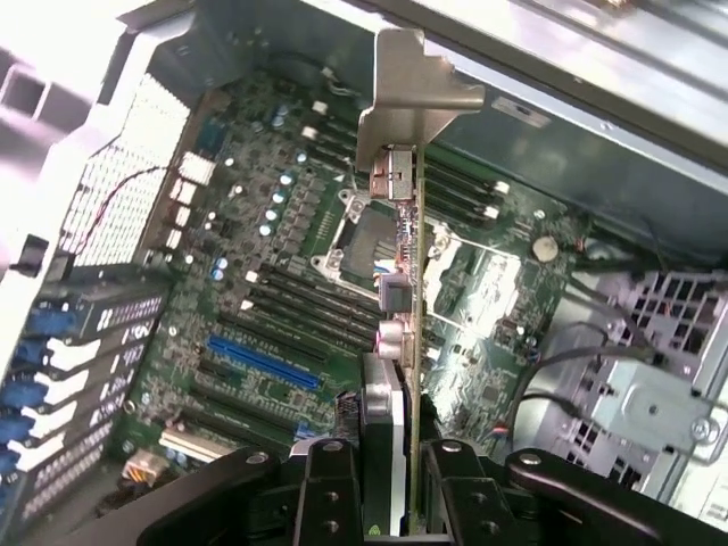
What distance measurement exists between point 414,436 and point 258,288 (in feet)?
0.80

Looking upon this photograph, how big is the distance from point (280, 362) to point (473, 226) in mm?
183

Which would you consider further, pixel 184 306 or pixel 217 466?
pixel 184 306

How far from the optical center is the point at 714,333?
0.28m

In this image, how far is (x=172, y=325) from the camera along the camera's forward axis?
348 mm

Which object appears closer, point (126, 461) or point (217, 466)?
point (217, 466)

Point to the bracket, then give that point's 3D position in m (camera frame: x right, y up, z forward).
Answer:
(410, 101), at (0.011, 0.041, 0.103)

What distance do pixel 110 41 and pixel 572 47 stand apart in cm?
33.8

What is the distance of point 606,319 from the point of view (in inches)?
14.58

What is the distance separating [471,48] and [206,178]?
198mm

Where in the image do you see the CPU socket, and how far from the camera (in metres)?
(364,243), 0.345 metres

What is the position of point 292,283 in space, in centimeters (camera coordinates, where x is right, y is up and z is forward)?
(-5.4, -0.4, 34.7)

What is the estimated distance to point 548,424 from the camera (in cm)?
37.6

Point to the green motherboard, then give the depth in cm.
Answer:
(261,296), 34.2 cm

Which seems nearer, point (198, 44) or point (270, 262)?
point (198, 44)

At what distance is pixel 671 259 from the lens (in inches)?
13.59

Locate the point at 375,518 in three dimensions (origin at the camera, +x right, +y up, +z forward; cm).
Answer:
(0.4, -6.5, 12.1)

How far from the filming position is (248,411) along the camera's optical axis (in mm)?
348

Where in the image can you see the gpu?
[400, 284]

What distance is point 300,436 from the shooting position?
341 mm

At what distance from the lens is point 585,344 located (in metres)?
0.36
